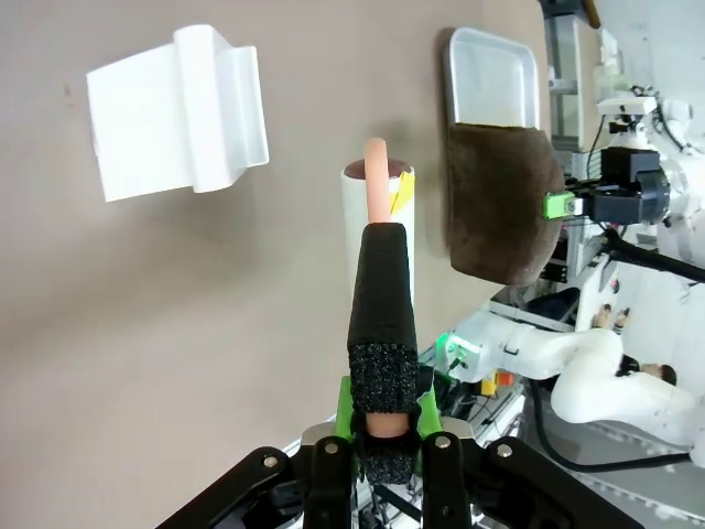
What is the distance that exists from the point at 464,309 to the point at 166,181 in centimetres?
54.3

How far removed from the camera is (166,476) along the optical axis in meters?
0.349

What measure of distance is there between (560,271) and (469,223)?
165.1 centimetres

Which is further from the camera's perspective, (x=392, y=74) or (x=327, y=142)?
(x=392, y=74)

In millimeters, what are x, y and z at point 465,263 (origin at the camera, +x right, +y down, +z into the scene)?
(122, -7, 428)

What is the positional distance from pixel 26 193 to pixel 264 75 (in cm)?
23.0

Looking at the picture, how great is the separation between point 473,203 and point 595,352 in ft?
1.856

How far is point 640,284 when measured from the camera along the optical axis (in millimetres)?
2748

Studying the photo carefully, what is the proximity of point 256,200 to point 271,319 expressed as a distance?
12.3 centimetres

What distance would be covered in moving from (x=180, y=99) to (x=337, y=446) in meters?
0.231

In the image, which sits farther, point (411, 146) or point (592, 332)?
point (592, 332)

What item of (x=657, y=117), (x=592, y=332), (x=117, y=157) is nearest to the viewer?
(x=117, y=157)

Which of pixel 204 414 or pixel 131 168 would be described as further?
pixel 204 414

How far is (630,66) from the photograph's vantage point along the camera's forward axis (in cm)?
235.7

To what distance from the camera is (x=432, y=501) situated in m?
0.083

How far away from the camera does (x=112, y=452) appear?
30.4cm

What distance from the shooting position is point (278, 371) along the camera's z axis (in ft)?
1.390

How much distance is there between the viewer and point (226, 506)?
7.7cm

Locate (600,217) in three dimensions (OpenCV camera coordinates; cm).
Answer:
(24.9, -5.3, 34.9)

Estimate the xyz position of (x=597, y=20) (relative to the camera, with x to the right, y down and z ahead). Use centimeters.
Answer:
(188.6, -193.4, 224.1)

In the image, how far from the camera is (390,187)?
196mm

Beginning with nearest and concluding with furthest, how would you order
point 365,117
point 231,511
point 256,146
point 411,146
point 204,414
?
point 231,511 < point 256,146 < point 204,414 < point 365,117 < point 411,146

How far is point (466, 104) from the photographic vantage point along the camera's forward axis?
546mm
